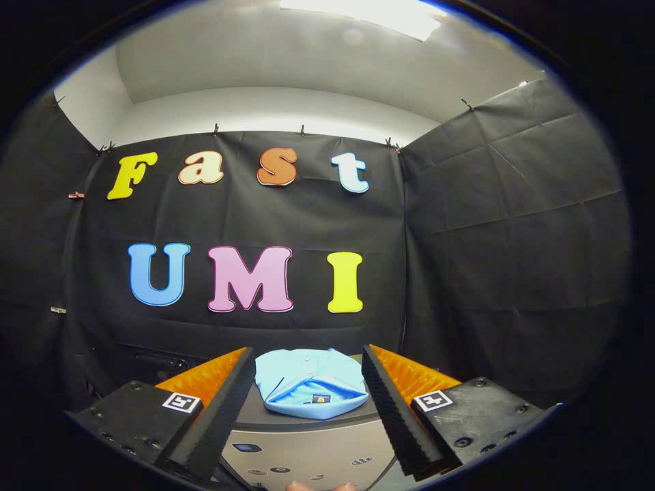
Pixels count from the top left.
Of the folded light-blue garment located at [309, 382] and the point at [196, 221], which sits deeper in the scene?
The point at [196, 221]
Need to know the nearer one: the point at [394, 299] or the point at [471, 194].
The point at [471, 194]
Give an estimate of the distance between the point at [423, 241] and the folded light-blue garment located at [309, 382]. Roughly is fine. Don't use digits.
Nine hundred sixteen millimetres
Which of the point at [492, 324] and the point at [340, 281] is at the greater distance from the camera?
The point at [340, 281]
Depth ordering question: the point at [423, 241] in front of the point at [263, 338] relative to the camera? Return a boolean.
False
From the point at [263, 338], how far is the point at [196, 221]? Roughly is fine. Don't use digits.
Six hundred fifty-nine millimetres
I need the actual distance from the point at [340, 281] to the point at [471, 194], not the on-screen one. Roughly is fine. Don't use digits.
Seven hundred twenty-five millimetres
